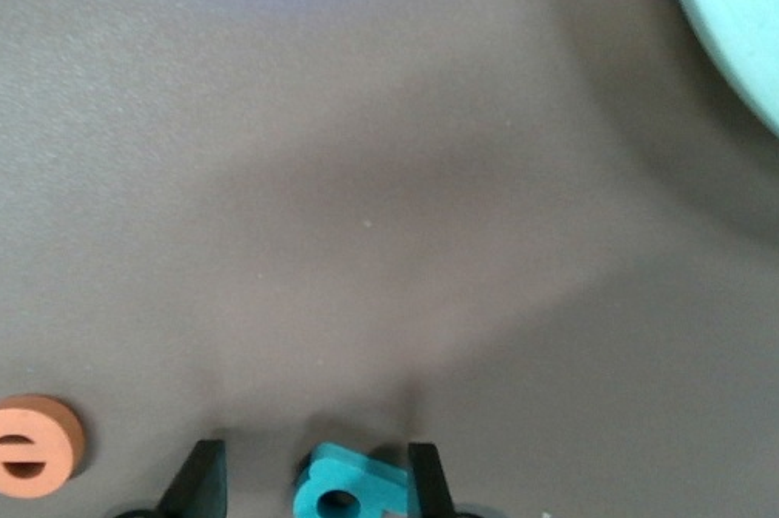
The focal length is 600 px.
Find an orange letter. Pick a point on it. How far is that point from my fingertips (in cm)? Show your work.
Where the fingertips would meet: pixel (319, 475), depth ≈ 16.4 cm
Orange letter: pixel (31, 437), depth ≈ 15.0 cm
Forward = object depth − fingertip depth = 15.0 − 16.4 = -1.4 cm
Right of the fingertips ≈ -7.2 cm
Down from the fingertips ≈ -1.4 cm
Straight-line distance = √(forward² + right² + down²) = √((-1.4)² + (-7.2)² + (-1.4)²) = 7.5 cm
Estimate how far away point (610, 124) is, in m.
0.15
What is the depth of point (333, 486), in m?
0.16
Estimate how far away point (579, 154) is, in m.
0.15
